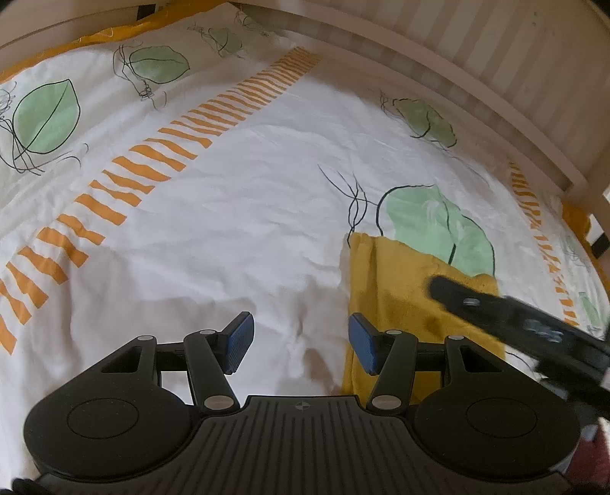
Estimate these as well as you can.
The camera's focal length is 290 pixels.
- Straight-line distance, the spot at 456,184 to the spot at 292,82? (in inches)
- 17.1 inches.
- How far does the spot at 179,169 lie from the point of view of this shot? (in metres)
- 0.313 metres.
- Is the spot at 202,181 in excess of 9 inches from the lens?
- Yes.
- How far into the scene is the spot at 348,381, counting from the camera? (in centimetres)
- 21.5 centimetres.
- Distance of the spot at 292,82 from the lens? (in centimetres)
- 57.9 centimetres.
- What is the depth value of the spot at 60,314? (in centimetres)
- 16.3 centimetres.
